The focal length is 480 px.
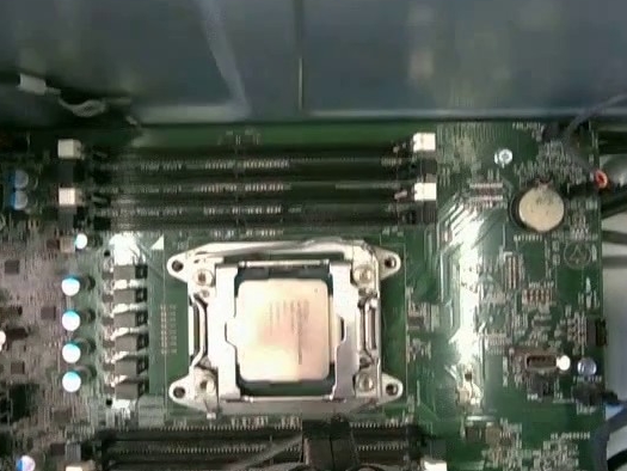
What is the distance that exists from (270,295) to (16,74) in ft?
0.405

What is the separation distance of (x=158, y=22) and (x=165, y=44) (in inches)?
0.58

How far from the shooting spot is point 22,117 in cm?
19.8

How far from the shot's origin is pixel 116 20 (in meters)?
0.127

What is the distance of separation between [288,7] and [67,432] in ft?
0.639

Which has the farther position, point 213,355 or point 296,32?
point 213,355

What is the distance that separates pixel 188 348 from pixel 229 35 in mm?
131

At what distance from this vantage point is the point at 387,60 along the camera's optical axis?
0.512 ft

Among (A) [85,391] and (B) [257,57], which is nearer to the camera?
(B) [257,57]

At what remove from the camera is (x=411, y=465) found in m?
0.197

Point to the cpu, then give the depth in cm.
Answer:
[281, 337], 20.0 cm

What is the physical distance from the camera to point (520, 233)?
0.214 meters

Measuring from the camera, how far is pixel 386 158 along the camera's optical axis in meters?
0.210

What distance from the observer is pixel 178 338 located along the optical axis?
0.206 meters

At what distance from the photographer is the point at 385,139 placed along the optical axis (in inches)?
8.34

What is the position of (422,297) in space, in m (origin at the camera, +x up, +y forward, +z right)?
(-0.027, 0.211, 0.048)

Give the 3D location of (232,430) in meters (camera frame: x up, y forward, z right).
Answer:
(-0.085, 0.202, -0.036)
